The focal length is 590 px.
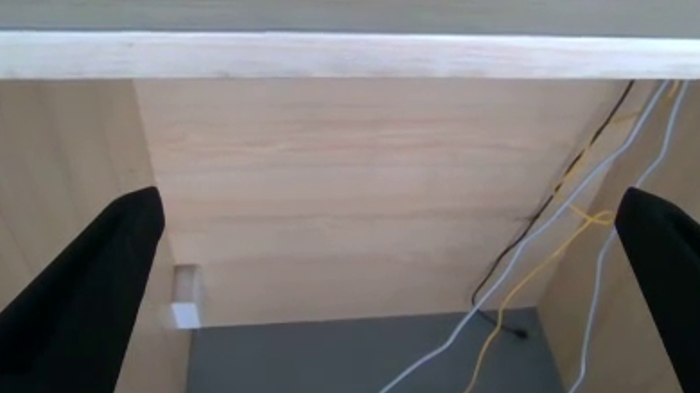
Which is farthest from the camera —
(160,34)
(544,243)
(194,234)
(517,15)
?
(544,243)

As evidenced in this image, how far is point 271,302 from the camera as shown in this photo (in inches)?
45.18

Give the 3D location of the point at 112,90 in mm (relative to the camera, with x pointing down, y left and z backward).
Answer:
(-115, 261, -671)

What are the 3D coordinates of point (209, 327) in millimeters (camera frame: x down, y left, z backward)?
(264, 279, -1189)

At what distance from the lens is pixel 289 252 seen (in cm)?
104.6

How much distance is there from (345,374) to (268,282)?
23.7 centimetres

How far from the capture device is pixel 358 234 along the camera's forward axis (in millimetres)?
1038

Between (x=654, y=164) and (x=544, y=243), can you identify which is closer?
(x=654, y=164)

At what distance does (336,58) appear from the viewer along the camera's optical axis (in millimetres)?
232

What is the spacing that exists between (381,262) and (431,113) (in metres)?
0.338

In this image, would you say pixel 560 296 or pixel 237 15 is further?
pixel 560 296

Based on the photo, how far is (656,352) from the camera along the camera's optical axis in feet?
2.970

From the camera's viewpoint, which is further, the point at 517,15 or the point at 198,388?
the point at 198,388

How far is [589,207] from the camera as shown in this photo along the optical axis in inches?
40.93

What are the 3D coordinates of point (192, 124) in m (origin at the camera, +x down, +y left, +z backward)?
(-0.095, 0.212, -0.827)

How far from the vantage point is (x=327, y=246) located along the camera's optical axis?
3.452 ft

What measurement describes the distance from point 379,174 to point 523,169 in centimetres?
23.7

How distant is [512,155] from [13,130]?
2.369 ft

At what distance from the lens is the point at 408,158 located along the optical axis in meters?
0.931

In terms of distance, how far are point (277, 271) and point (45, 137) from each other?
64.2 cm

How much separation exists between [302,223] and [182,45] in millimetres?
789

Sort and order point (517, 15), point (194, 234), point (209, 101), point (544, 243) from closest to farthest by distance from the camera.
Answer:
point (517, 15), point (209, 101), point (194, 234), point (544, 243)

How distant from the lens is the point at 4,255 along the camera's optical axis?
1.320 ft
